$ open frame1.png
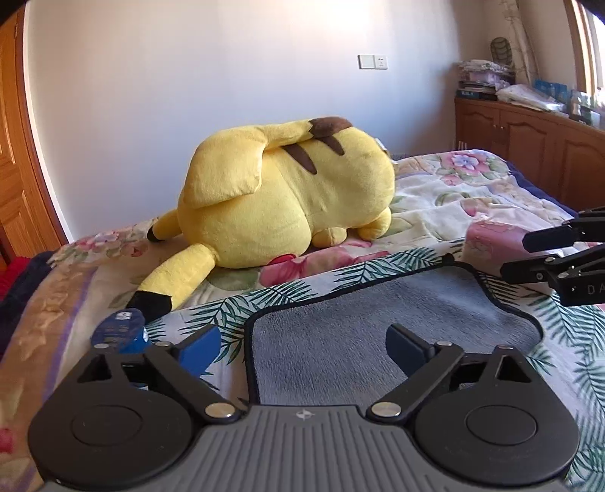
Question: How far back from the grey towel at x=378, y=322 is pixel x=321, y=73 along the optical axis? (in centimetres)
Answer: 89.8 centimetres.

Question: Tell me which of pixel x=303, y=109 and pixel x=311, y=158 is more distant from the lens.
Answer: Pixel x=303, y=109.

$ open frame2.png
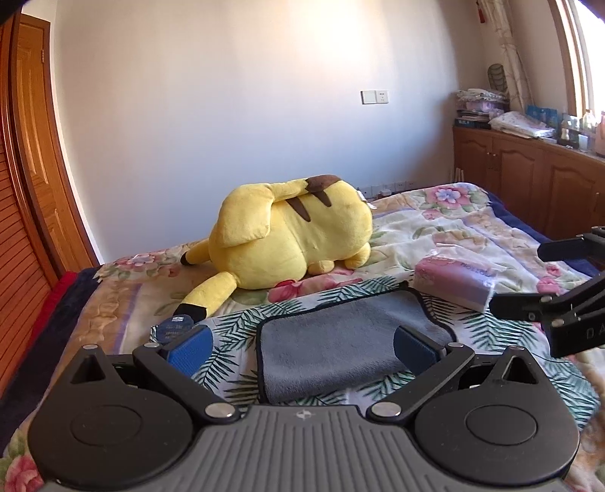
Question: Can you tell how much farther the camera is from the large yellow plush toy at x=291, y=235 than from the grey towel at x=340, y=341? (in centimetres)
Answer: 18.5 centimetres.

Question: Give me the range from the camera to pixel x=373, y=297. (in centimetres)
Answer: 49.5 centimetres.

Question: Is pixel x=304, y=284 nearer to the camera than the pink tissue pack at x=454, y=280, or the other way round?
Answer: The pink tissue pack at x=454, y=280.

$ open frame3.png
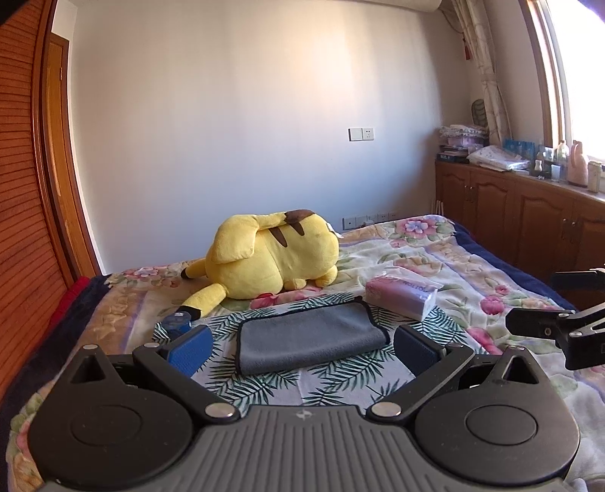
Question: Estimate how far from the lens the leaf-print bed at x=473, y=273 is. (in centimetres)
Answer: 75.7 centimetres.

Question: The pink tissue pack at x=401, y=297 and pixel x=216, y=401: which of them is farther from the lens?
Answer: The pink tissue pack at x=401, y=297.

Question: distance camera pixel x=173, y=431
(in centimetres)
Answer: 4.9 centimetres.

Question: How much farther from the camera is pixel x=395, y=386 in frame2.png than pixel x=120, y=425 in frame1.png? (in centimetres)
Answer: 28.9 centimetres.

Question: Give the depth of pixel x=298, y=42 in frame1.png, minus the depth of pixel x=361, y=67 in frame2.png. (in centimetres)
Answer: -23.4 centimetres.

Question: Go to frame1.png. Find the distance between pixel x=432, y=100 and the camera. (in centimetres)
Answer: 135.2 centimetres.

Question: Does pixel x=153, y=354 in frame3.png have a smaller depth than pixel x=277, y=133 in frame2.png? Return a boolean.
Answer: True

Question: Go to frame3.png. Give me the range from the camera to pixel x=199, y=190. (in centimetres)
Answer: 158.8 centimetres.

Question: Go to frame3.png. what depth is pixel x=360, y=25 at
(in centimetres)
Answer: 134.3 centimetres.

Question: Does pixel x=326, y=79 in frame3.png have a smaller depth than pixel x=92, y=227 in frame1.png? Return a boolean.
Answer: False

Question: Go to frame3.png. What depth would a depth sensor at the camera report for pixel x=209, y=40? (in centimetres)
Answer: 123.1 centimetres.

